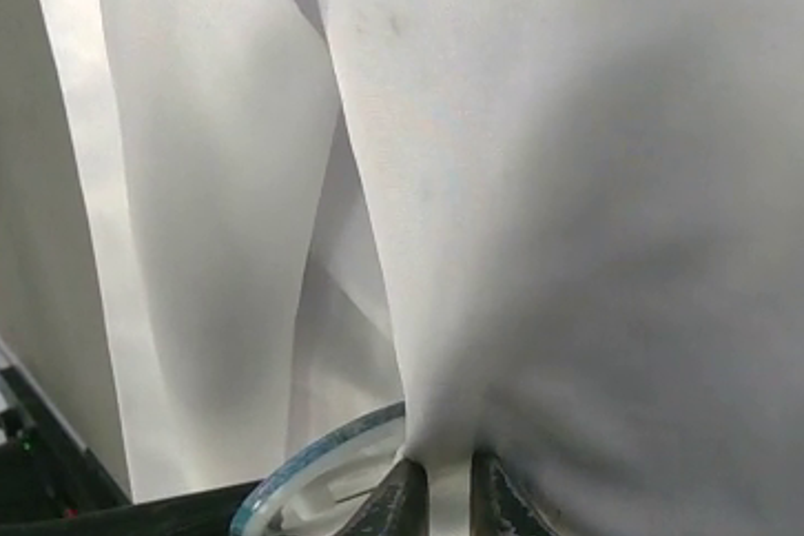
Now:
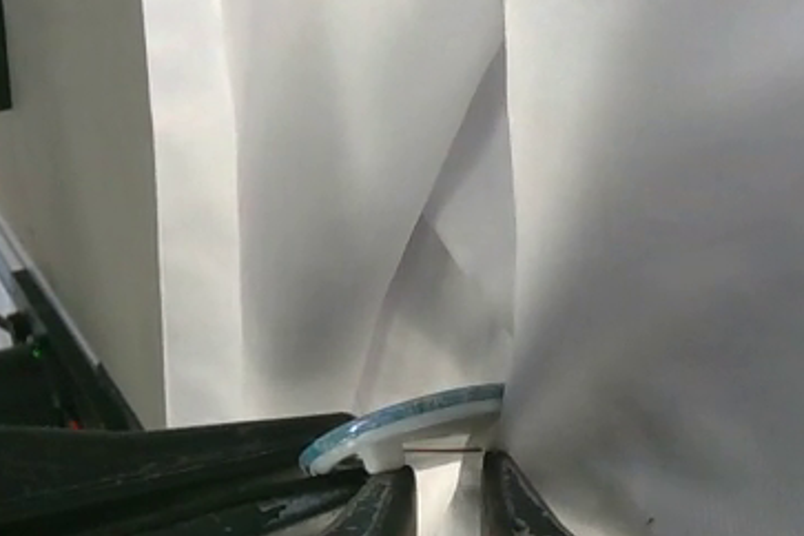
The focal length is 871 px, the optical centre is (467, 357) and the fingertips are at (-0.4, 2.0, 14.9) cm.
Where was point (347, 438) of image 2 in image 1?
[277, 488]
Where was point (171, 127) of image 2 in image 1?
[102, 207]
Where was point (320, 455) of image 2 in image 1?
[251, 517]
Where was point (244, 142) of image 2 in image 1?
[134, 215]
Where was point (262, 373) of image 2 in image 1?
[195, 432]
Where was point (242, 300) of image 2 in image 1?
[161, 362]
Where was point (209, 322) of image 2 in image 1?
[157, 389]
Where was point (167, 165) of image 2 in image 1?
[103, 244]
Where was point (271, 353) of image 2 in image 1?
[199, 411]
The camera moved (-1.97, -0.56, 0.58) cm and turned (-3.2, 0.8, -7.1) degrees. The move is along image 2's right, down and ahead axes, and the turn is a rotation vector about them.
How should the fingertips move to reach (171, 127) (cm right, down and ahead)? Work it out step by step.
In image 1: (102, 207)
Lens distortion: small
Without the rotation = (102, 207) rotated by (3.2, -0.8, 7.1) degrees = (108, 110)
Parallax in x = 108 - 171 = -63 px
Pixels from centre = 108 - 467 = -359 px
Depth = (focal length × move right - pixels from centre × move ahead) / parallax = (871 × (-1.97) - (-359) × 0.58) / (-63) = (-1715.87 - (-208.22)) / (-63) = -1507.65 / (-63) = 23.9 cm
Right of the camera = (x - centre x) × depth / focal length = (171 - 467) × 23.9 / 871 = -8.1 cm
Down from the camera = (y - centre y) × depth / focal length = (127 - 357) × 23.9 / 871 = -6.3 cm
From the fingertips = (right, down, depth) - fingertips = (-8.1, -6.3, 23.9) - (-0.4, 2.0, 14.9) = (-7.7, -8.3, 9.0) cm
Would closing now pinch that exact spot? no
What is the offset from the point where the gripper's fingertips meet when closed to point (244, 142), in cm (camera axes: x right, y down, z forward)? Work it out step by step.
In image 1: (134, 215)
Lens distortion: small
Without the rotation = (134, 215) rotated by (3.2, -0.8, 7.1) degrees = (139, 122)
Parallax in x = 139 - 244 = -105 px
Pixels from centre = 139 - 467 = -328 px
Depth = (focal length × move right - pixels from centre × move ahead) / parallax = (871 × (-1.97) - (-328) × 0.58) / (-105) = (-1715.87 - (-190.24)) / (-105) = -1525.63 / (-105) = 14.5 cm
Right of the camera = (x - centre x) × depth / focal length = (244 - 467) × 14.5 / 871 = -3.7 cm
Down from the camera = (y - centre y) × depth / focal length = (142 - 357) × 14.5 / 871 = -3.6 cm
From the fingertips = (right, down, depth) - fingertips = (-3.7, -3.6, 14.5) - (-0.4, 2.0, 14.9) = (-3.3, -5.6, -0.4) cm
Would closing now pinch that exact spot? no
